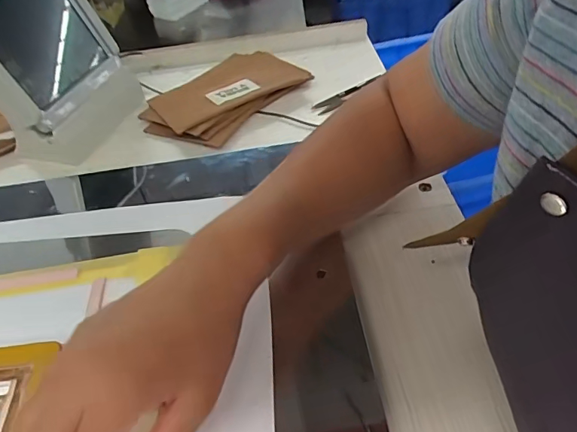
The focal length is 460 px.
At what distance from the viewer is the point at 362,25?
2.157ft

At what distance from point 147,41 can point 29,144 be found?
6.114 ft

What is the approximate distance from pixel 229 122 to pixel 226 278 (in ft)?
1.016

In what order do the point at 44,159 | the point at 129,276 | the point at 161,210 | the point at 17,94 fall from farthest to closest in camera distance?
the point at 44,159 → the point at 17,94 → the point at 161,210 → the point at 129,276

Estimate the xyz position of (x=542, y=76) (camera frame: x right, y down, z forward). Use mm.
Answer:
(127, -70, 228)

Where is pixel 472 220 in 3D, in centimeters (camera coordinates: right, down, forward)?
(9.9, 0.2, 24.7)

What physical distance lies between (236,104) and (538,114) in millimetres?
369

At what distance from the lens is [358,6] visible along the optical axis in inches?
71.87

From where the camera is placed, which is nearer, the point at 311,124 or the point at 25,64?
the point at 311,124

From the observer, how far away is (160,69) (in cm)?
65.8

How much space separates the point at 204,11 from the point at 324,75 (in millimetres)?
1216

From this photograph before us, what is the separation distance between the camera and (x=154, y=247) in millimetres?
386

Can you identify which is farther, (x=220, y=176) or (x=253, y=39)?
(x=253, y=39)

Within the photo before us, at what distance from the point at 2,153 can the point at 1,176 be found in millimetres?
32

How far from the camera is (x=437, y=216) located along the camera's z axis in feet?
1.343

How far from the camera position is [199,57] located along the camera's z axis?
66.1 cm

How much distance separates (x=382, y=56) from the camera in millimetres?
727

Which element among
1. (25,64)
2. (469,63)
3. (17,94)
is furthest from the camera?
(25,64)

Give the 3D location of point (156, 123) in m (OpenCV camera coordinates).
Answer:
(-0.158, -0.111, 0.548)

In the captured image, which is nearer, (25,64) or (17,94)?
(17,94)

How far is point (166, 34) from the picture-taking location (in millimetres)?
1742

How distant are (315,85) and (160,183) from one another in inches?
9.85

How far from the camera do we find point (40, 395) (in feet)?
0.775
